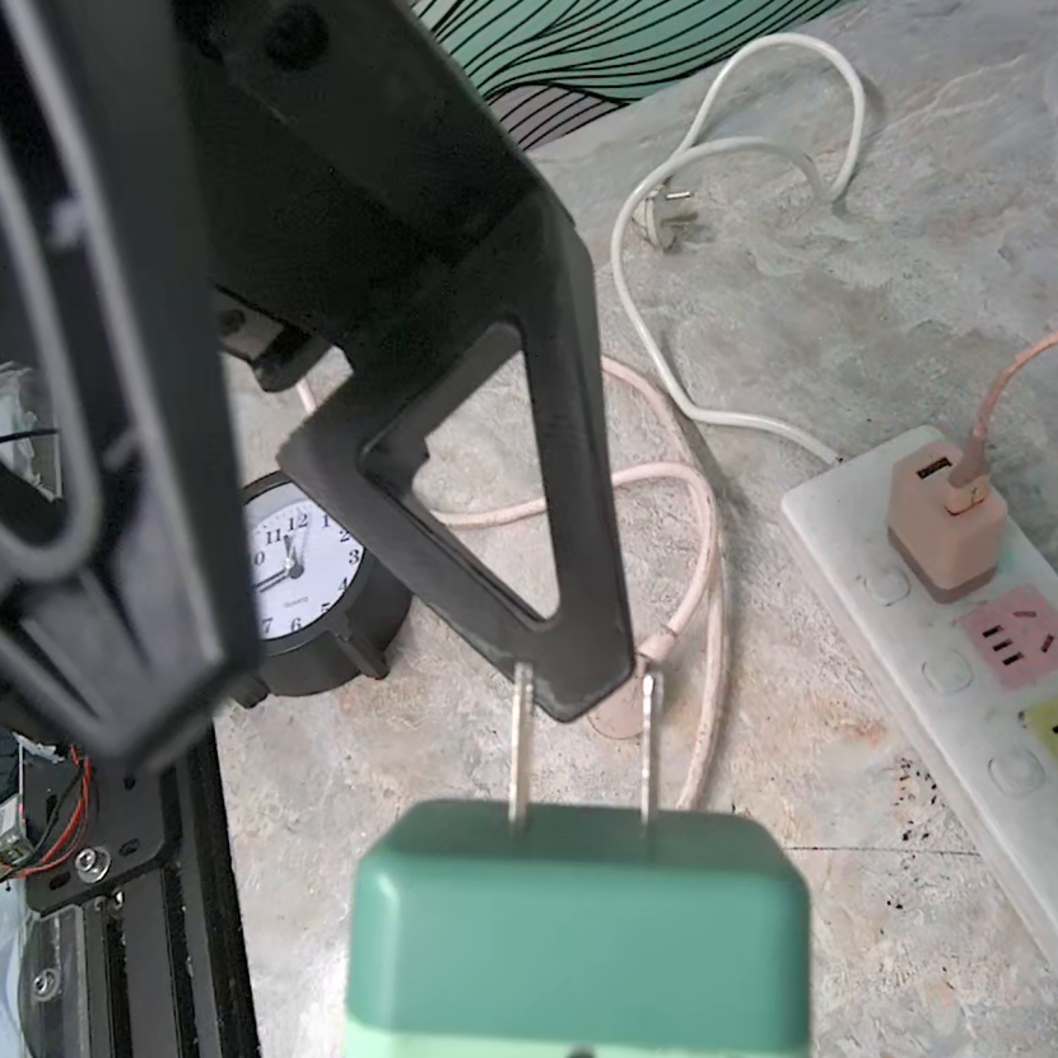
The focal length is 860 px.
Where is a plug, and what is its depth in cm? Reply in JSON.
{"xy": [944, 506], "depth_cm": 31.3}
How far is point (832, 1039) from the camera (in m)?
0.31
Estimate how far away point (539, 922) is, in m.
0.07
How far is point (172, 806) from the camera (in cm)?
40.7
